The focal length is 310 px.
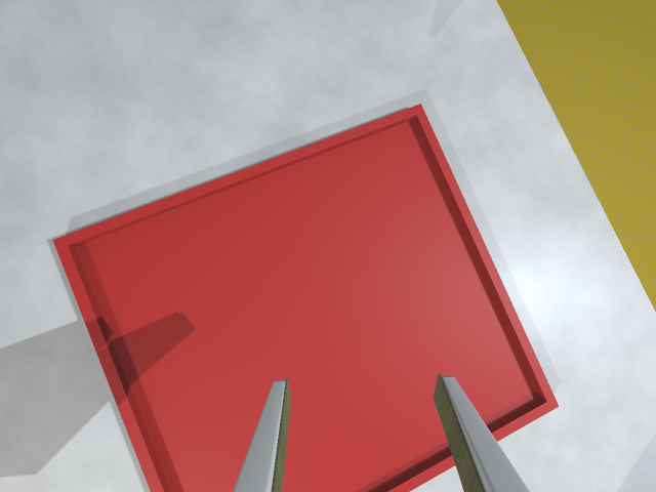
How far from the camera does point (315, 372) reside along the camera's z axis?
23.3 centimetres

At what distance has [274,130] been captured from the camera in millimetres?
250

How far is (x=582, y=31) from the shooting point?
40.97 inches

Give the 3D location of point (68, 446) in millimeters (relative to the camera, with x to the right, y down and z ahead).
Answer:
(-180, 139, 212)

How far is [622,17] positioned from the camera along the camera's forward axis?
3.493ft

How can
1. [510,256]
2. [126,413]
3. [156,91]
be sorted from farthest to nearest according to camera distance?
[510,256] → [156,91] → [126,413]

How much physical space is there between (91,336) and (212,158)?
153mm

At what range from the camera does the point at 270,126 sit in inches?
9.85

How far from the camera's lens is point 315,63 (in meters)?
0.260

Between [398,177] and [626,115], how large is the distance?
1.277 meters

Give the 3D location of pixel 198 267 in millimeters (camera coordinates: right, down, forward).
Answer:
(-97, 16, 231)

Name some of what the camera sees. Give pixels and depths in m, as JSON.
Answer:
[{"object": "tray", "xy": [310, 302], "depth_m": 0.237}]

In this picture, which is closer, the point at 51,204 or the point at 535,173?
the point at 51,204

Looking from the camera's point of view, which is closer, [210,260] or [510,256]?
[210,260]

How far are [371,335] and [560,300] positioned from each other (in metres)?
0.169

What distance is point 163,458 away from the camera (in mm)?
216

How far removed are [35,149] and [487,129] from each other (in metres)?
0.363

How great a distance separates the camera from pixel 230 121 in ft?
0.810
